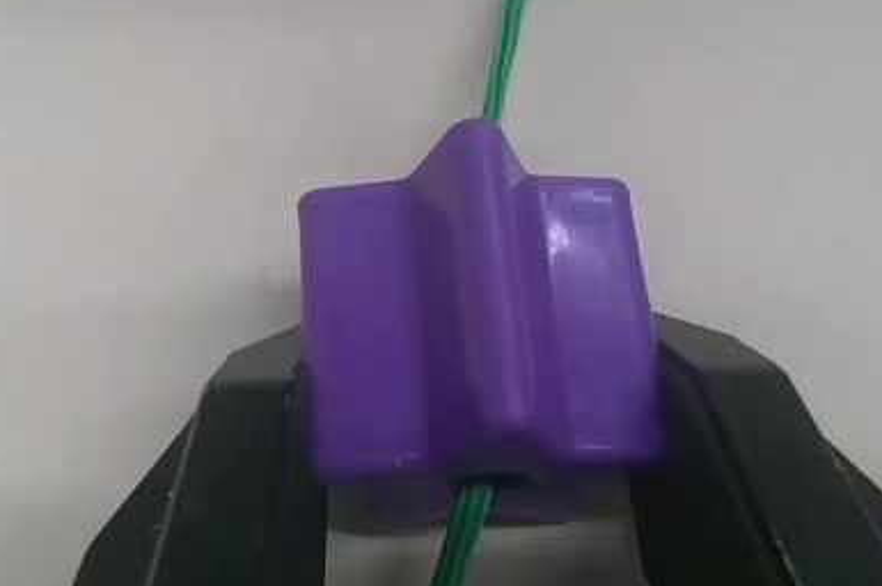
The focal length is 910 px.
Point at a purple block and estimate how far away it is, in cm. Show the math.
Position in the image: (479, 335)
Opposite edges: (469, 120), (485, 476)
Size in the image = sqrt((485 - 469)**2 + (476 - 120)**2) = 356 px
Real size ~ 3.1 cm
Depth = focal length * real size / size in the image = 910 * 3.1 / 356 = 7.9 cm
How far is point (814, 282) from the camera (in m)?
0.104
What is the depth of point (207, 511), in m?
0.064
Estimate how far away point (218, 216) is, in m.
0.116
